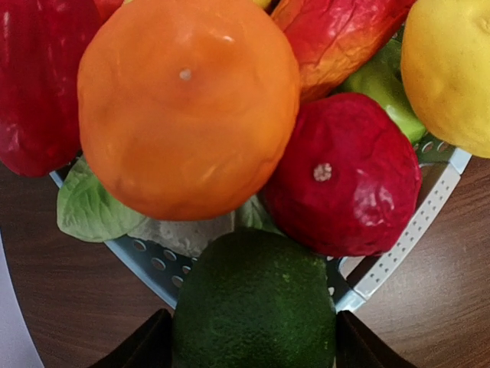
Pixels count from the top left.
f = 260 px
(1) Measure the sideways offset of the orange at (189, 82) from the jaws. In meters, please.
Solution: Left: 0.016 meters.
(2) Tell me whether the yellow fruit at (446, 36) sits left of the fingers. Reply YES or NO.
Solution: NO.
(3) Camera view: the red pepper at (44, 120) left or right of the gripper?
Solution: Left.
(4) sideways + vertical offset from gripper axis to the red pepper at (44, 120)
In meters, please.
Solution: Left: 0.083 meters, up: 0.081 meters.
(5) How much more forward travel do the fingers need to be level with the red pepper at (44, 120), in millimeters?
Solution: 17 millimeters.
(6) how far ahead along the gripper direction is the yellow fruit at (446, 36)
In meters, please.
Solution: 0.010 meters.
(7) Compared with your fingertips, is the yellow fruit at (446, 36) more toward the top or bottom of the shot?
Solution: Top.
